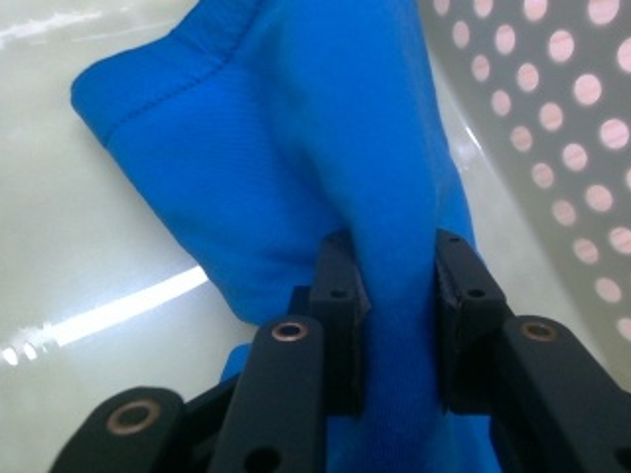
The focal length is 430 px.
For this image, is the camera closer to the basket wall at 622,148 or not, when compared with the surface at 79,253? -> yes
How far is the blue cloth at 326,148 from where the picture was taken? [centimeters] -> 9 centimeters
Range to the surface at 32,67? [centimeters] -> 15 centimeters
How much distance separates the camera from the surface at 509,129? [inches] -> 6 inches
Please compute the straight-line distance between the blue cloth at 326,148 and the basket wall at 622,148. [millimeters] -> 87 millimeters
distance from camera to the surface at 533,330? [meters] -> 0.07 meters
